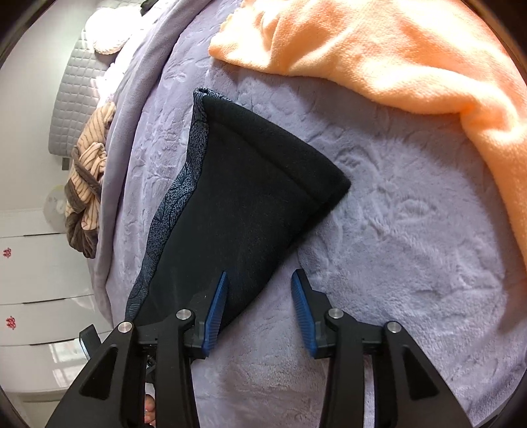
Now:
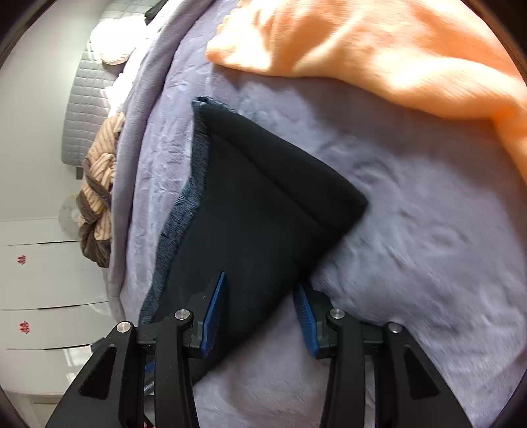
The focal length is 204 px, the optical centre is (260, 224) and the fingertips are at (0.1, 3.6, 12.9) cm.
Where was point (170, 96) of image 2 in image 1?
[168, 87]
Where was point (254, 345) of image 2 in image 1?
[245, 321]
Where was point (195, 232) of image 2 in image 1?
[189, 215]
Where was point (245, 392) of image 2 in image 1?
[237, 370]
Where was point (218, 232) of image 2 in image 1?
[215, 212]
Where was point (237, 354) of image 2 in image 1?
[228, 332]
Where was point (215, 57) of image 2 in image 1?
[217, 52]
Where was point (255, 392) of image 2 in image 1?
[247, 370]
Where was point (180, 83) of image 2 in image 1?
[178, 75]
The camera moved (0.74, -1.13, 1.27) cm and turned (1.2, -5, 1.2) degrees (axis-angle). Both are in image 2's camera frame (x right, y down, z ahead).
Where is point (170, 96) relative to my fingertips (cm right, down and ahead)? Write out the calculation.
Same point in image 1: (168, 87)
Lens distortion: too large to triangulate
Depth by eye ≈ 20.7 cm
Right of the camera ≈ -11.6 cm
Down from the camera ≈ -16.6 cm
Offset = (right, down, depth) - fingertips = (-11.6, -16.6, 20.7) - (0.1, 3.6, 12.9) = (-11.7, -20.2, 7.8) cm
Between the fingers? no
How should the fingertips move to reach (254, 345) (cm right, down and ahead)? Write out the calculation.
Same point in image 1: (245, 321)
Lens distortion: too large to triangulate
Depth by eye ≈ 12.3 cm
Right of the camera ≈ -0.4 cm
Down from the camera ≈ 8.4 cm
Offset = (right, down, depth) - fingertips = (-0.4, 8.4, 12.3) - (0.1, 3.6, 12.9) = (-0.5, 4.8, -0.6) cm
Between the fingers? no
